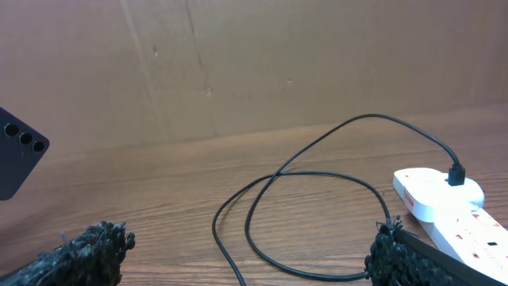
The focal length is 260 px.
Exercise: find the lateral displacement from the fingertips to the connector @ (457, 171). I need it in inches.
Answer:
It's 8.5 in to the right.
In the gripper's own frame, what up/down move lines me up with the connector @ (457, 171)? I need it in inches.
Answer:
In the gripper's own frame, the vertical correction needed to align with the connector @ (457, 171) is 2.7 in down.
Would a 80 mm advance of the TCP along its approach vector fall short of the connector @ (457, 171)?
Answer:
Yes
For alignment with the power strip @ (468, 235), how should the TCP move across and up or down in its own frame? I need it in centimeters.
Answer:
Go 21.7 cm to the right and 12.1 cm down.
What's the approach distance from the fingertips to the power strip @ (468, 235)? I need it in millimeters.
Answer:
I'd say 124 mm.
